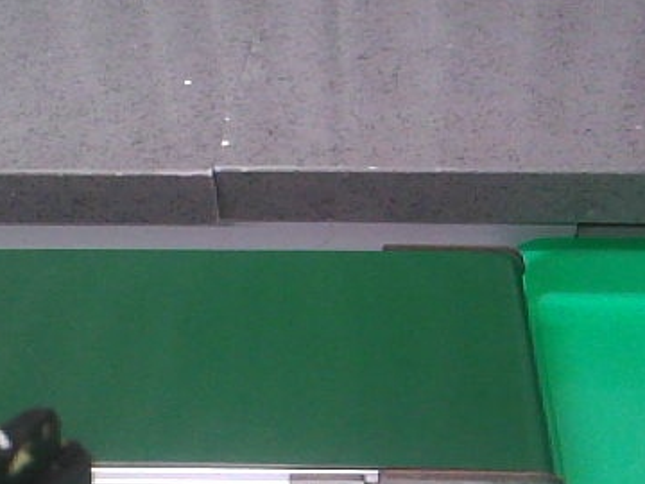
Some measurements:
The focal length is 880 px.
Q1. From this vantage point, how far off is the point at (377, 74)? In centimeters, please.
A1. 61.3 centimeters

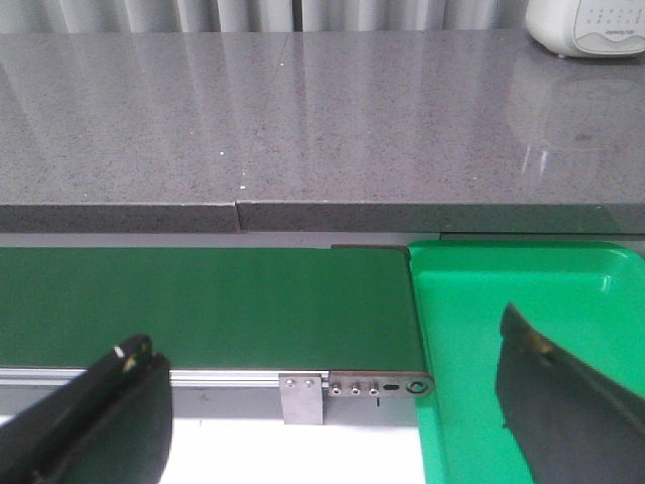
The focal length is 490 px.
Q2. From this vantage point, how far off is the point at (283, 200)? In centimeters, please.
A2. 52.8 centimeters

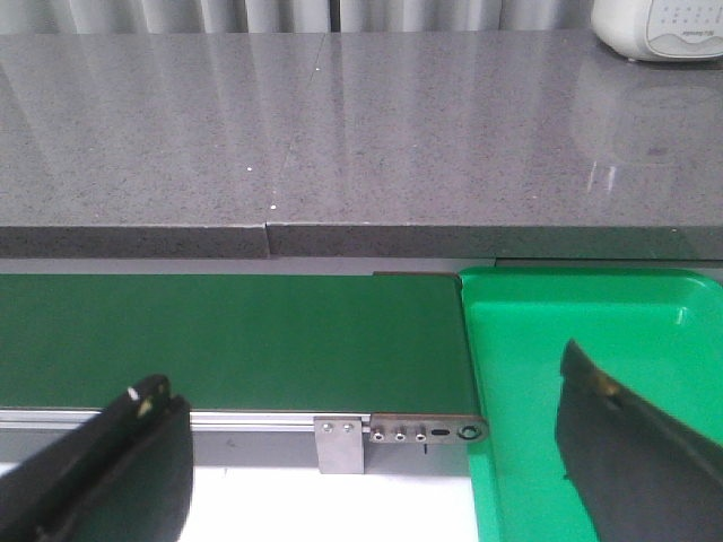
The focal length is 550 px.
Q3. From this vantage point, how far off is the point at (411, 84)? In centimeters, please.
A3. 80.7 centimeters

